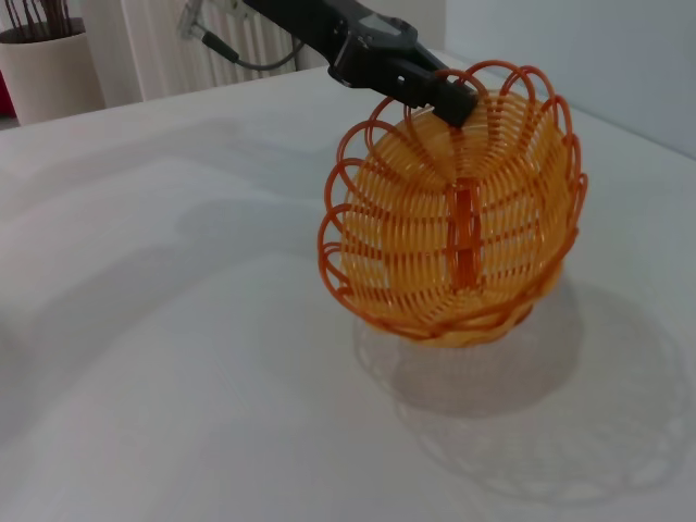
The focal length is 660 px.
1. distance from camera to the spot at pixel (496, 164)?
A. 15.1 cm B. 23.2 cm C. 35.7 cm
C.
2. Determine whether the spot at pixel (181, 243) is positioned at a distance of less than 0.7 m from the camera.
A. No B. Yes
B.
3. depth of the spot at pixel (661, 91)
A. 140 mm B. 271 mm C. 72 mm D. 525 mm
D.
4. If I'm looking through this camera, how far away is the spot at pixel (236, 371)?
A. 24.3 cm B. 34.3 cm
B.
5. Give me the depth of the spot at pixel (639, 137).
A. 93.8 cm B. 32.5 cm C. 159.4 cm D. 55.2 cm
D.
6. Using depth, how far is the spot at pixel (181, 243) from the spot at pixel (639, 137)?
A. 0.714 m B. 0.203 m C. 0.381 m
C.
